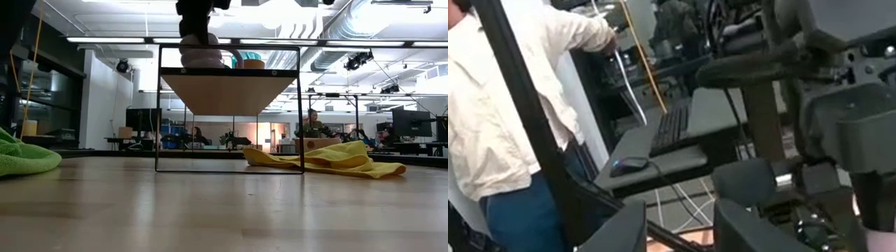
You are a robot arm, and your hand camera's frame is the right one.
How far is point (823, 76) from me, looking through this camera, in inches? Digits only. 11.4
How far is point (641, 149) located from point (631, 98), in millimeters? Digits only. 2385
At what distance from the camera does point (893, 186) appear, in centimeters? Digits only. 30.0
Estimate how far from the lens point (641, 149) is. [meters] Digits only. 1.444
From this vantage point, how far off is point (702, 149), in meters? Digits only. 1.247
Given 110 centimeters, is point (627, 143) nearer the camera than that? No.
